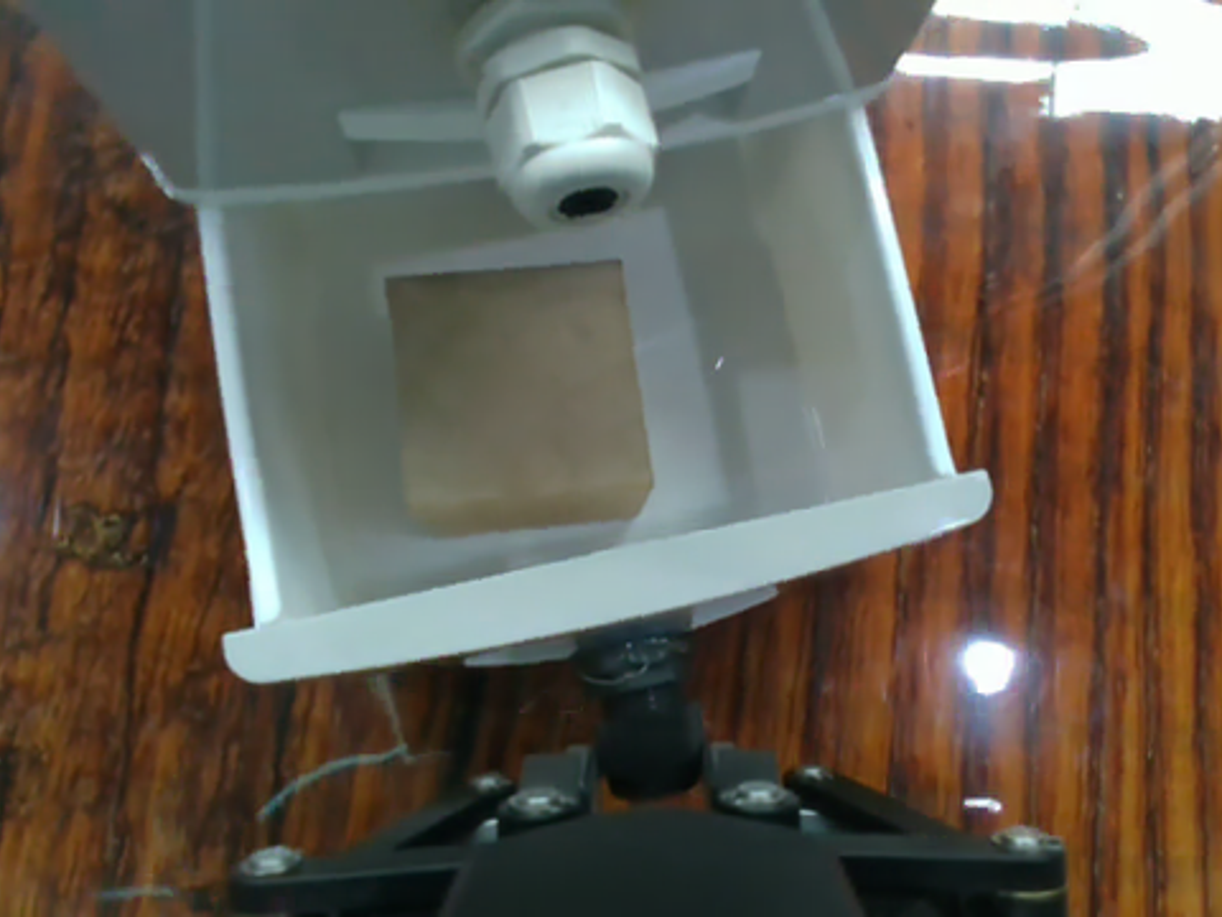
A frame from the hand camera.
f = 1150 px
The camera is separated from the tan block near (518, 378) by 27 centimeters.
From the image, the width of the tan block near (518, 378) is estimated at 6 centimeters.
